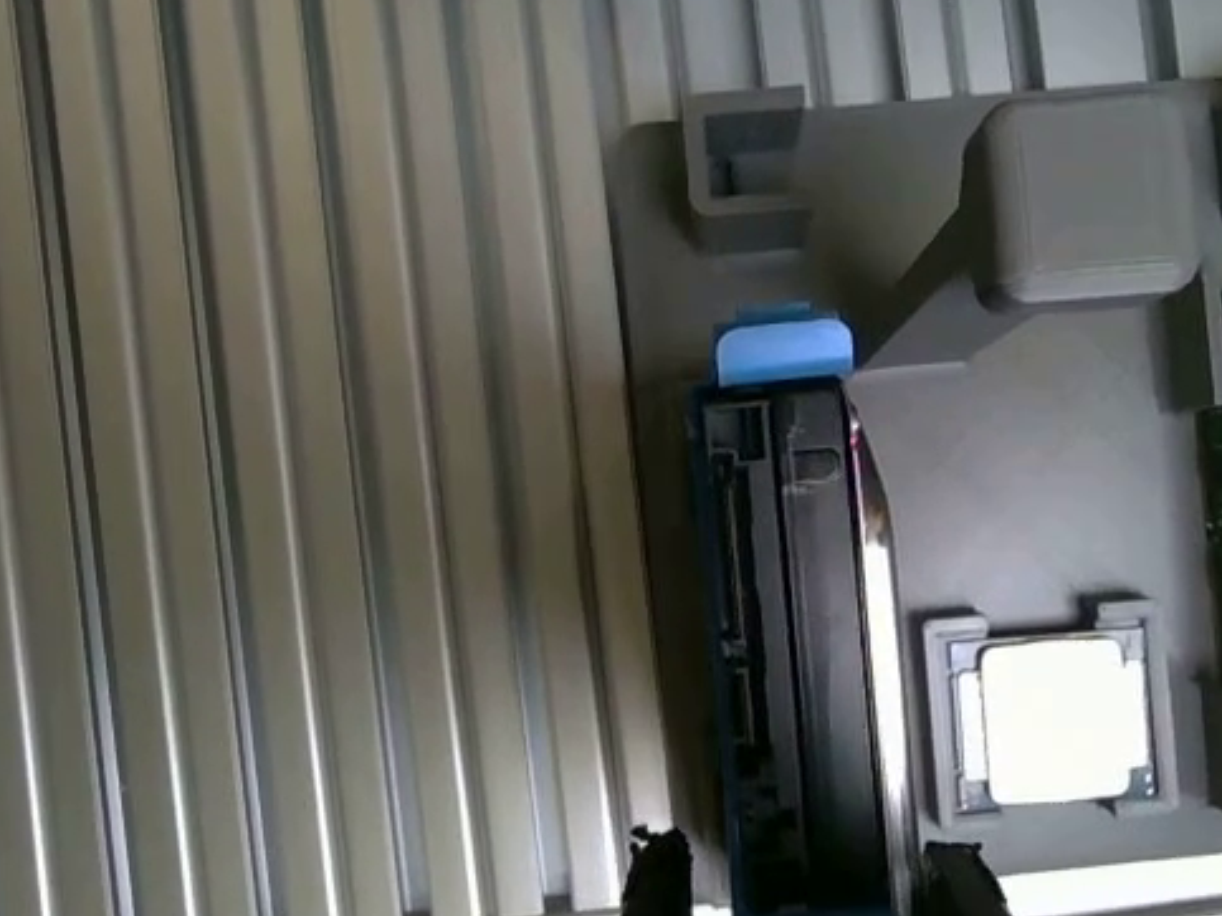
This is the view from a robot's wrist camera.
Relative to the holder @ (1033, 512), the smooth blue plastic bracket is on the left in the image.
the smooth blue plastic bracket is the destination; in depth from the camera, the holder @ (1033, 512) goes closer
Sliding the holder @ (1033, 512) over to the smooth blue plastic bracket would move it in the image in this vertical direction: up.
